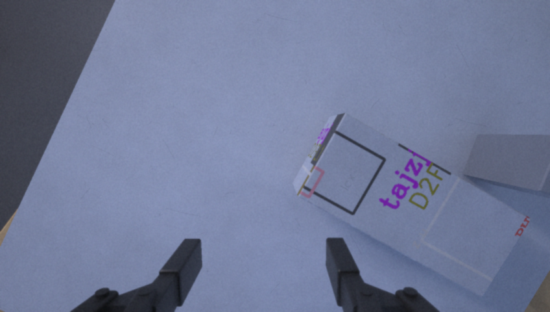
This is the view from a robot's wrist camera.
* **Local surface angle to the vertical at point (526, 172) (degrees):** 0
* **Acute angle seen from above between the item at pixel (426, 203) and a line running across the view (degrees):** 29
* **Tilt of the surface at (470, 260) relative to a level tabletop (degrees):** 0
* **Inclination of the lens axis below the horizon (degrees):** 85
